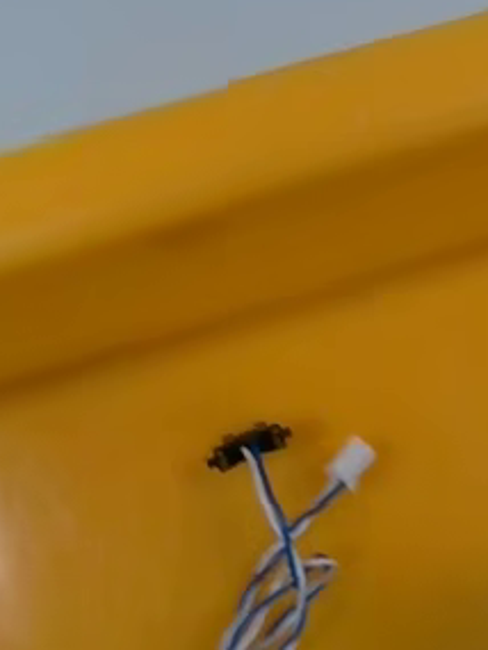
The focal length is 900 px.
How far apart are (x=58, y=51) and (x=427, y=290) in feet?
0.303

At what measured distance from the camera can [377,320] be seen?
172 mm

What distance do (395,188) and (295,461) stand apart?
2.54 inches

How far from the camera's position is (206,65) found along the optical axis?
0.618 ft

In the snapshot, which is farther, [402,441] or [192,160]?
[402,441]

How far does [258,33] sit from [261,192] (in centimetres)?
8.7

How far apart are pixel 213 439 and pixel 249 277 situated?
0.125 feet

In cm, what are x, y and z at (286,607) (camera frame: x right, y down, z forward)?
(0.8, 5.1, 16.6)

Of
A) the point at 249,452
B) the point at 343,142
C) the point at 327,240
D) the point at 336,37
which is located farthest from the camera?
the point at 336,37

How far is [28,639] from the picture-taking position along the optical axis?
0.170 m

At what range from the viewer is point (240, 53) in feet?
0.617

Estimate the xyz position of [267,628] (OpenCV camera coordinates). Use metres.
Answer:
(0.005, 0.055, 0.166)

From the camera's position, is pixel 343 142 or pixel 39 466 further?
pixel 39 466

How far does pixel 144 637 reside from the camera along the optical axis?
0.168 m

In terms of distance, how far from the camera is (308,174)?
113 mm

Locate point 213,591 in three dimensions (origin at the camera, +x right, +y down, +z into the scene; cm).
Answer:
(-0.5, 4.9, 16.8)

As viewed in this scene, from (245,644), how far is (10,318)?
0.239 feet

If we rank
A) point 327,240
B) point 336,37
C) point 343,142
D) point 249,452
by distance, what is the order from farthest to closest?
point 336,37 → point 249,452 → point 327,240 → point 343,142

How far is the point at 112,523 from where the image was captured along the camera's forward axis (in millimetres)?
172

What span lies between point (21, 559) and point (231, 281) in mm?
68

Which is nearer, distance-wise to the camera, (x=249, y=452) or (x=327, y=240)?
(x=327, y=240)

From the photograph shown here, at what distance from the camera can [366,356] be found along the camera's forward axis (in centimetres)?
17.2

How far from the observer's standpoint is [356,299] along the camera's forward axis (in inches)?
6.81
